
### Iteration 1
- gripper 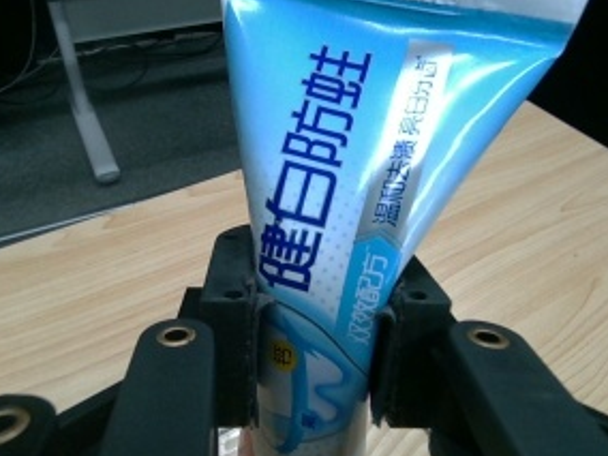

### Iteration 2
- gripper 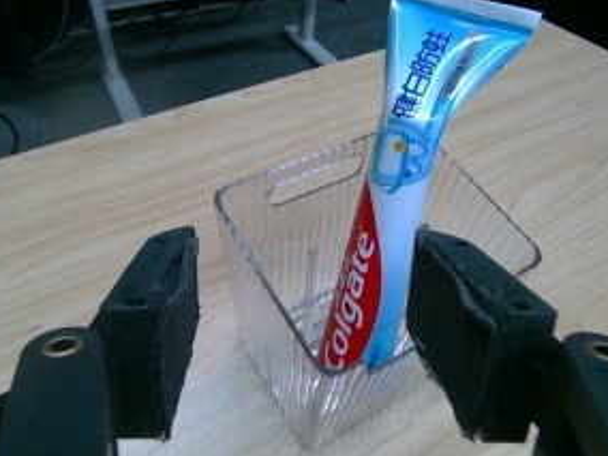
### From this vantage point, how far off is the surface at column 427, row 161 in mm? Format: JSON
{"value_mm": 191}

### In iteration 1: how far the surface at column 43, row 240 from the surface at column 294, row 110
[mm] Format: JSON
{"value_mm": 326}

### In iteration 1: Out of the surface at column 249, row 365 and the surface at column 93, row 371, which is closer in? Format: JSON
{"value": "surface at column 249, row 365"}

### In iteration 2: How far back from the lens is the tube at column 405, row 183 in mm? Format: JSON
{"value_mm": 195}

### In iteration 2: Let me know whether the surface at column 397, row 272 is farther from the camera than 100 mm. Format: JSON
{"value": true}

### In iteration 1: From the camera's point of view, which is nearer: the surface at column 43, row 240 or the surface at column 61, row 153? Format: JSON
{"value": "surface at column 43, row 240"}

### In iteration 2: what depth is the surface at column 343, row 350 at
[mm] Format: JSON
{"value_mm": 219}

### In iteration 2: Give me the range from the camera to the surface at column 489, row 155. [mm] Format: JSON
{"value_mm": 411}

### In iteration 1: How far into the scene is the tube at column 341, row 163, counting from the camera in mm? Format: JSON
{"value_mm": 77}

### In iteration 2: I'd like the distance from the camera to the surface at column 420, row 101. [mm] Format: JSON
{"value_mm": 194}

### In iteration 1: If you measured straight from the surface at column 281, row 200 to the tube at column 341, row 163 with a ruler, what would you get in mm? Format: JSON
{"value_mm": 12}

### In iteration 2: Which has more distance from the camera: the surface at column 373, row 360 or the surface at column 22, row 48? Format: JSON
{"value": "surface at column 22, row 48"}

